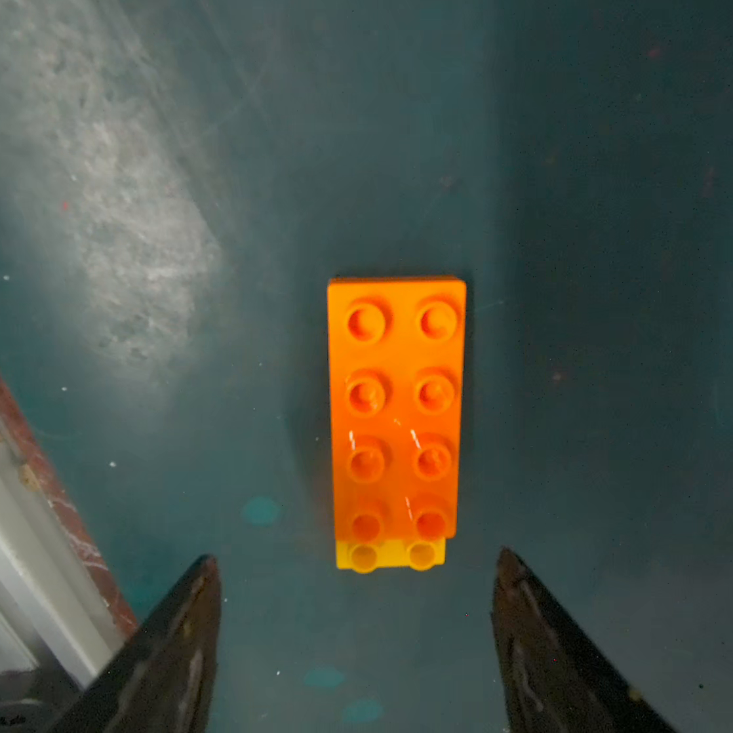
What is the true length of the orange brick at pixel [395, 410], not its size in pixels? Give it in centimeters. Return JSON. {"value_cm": 7.3}
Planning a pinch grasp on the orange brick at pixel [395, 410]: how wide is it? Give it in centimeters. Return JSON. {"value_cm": 3.2}
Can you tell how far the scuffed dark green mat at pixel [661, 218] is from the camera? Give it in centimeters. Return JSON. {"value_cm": 10.8}
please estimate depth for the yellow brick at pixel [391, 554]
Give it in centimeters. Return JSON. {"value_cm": 12.0}
